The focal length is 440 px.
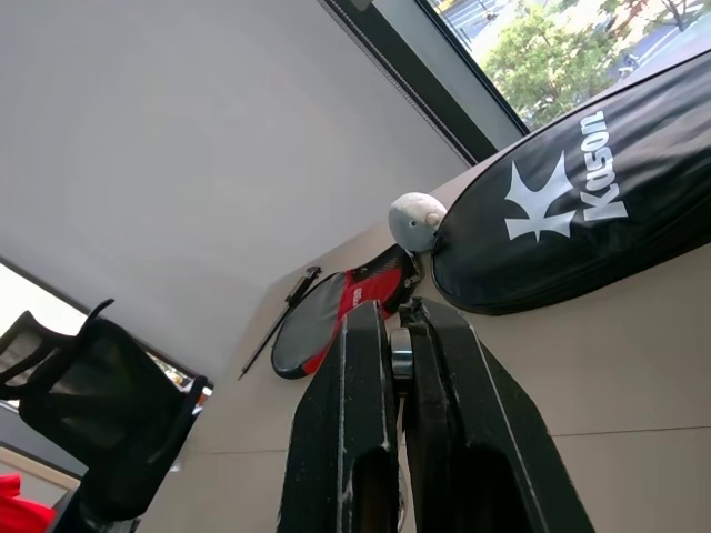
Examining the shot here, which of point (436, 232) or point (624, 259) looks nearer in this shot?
point (624, 259)

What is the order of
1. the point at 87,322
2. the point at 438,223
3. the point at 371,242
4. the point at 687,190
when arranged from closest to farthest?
the point at 687,190 < the point at 438,223 < the point at 371,242 < the point at 87,322

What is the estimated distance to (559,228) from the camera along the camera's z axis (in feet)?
1.132

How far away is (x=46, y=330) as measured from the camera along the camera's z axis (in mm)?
1047

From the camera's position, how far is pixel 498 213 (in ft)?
1.382

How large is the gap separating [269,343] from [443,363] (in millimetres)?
710

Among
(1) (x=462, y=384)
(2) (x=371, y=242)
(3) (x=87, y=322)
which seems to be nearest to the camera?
(1) (x=462, y=384)

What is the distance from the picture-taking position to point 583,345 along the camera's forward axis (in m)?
0.290

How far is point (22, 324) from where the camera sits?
3.384 feet

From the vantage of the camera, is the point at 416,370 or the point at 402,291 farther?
the point at 402,291

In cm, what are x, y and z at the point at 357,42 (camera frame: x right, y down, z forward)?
(1.4, -55.5, 107.9)

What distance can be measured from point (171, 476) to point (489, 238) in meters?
0.634

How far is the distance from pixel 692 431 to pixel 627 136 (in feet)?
0.755

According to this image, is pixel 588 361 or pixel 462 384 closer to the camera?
pixel 462 384

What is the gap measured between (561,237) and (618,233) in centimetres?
4.4

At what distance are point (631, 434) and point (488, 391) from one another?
22.2 cm

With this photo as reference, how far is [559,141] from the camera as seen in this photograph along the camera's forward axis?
0.412 m

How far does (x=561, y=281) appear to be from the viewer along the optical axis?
32.5 cm

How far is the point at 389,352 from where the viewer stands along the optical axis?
7.8 cm

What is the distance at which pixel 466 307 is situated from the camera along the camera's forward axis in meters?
0.401

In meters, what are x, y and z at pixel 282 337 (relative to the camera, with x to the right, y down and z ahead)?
(-0.106, 0.108, 0.677)

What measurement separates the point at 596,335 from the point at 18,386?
1.281m

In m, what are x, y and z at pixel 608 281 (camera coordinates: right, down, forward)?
(0.180, 0.010, 0.305)
